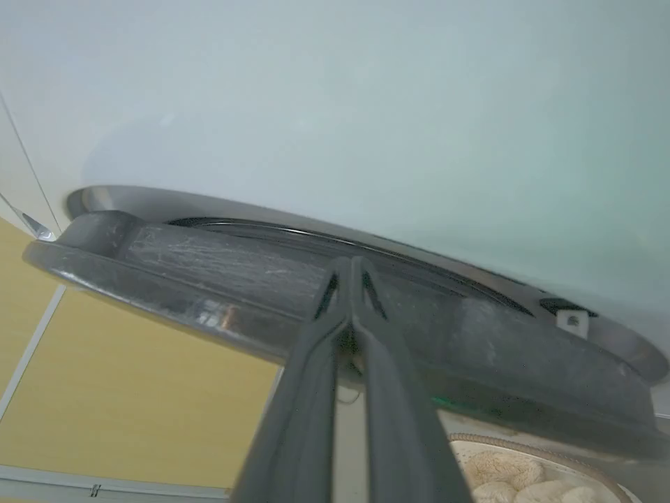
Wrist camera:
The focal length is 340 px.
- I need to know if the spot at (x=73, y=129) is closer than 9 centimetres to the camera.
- no
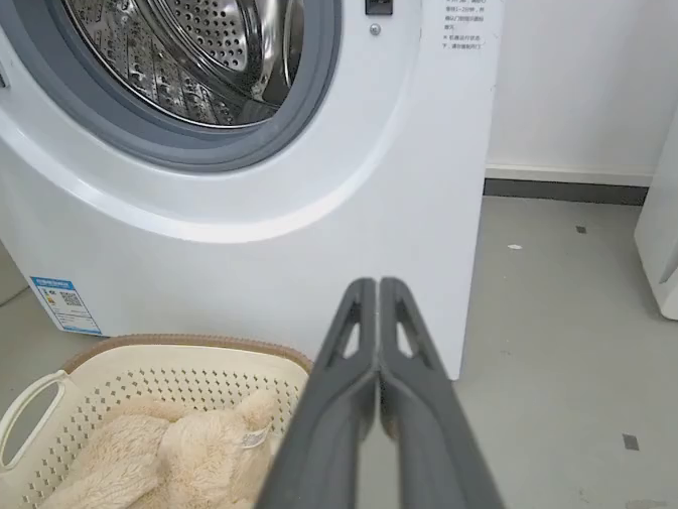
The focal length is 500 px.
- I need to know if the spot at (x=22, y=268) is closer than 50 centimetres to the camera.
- no
